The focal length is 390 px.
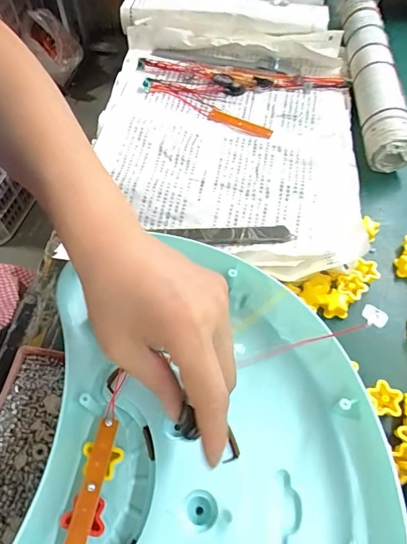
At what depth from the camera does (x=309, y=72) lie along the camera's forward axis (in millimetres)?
517

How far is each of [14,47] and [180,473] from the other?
30.2cm

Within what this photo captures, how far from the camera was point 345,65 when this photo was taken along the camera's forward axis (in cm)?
50.7

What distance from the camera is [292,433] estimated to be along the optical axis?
0.255 metres

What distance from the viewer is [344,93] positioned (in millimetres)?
490

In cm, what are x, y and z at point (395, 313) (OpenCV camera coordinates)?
(17.3, 3.7, 35.4)

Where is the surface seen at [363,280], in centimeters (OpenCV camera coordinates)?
(14.5, 0.7, 35.3)

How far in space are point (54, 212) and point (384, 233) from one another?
32.4 cm

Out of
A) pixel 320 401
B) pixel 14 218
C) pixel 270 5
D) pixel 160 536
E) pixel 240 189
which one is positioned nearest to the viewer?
pixel 160 536

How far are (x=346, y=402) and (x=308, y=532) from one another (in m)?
0.077

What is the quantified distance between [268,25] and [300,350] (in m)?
0.462

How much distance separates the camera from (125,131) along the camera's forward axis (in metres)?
0.435

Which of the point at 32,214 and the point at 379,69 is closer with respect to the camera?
the point at 379,69

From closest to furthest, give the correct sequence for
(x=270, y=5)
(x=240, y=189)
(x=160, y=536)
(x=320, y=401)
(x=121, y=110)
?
(x=160, y=536)
(x=320, y=401)
(x=240, y=189)
(x=121, y=110)
(x=270, y=5)

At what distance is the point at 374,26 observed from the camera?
1.656 feet

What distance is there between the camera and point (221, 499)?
0.773 feet

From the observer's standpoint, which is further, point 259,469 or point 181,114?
point 181,114

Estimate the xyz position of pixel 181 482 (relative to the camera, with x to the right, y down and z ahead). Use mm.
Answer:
(-14, 130, 243)

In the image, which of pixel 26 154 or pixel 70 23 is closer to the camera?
pixel 26 154

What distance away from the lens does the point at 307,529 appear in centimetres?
23.2

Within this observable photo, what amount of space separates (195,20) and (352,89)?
0.737 ft

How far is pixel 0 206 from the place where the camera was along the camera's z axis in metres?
1.140

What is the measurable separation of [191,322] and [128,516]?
15.2cm
